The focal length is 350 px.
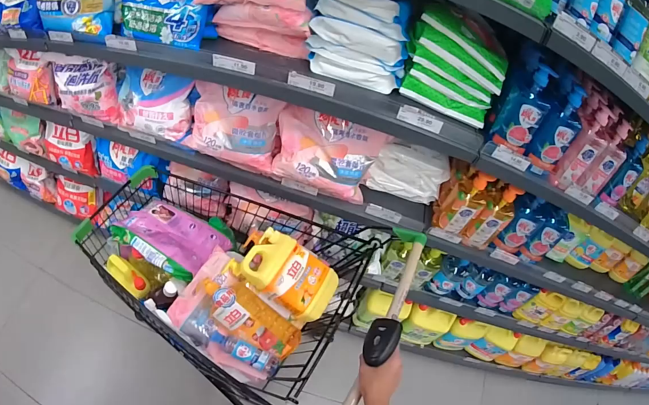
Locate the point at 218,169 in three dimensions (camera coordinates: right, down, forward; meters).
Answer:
(-0.323, -0.101, 1.036)

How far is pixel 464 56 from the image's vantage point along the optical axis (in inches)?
27.09

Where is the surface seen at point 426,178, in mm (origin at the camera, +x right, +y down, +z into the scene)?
(296, -67, 982)

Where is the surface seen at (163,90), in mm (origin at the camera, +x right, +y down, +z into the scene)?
(-432, -313, 858)

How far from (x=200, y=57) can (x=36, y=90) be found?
73.6 cm

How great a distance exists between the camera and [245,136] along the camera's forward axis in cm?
88.2

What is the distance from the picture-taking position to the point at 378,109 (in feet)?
2.429

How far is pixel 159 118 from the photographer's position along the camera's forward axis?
89.7 centimetres

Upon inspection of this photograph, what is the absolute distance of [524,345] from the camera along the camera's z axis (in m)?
1.408

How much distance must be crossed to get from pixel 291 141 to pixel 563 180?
72.5 centimetres

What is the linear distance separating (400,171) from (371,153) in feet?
0.386

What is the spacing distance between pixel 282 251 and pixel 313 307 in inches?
6.05

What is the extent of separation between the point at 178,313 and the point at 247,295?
175 mm

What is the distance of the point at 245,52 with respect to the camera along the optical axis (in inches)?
31.48

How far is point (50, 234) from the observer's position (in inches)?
63.75

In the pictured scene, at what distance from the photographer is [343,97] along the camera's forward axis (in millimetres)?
746

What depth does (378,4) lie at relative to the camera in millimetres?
635

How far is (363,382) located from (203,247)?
58.9cm
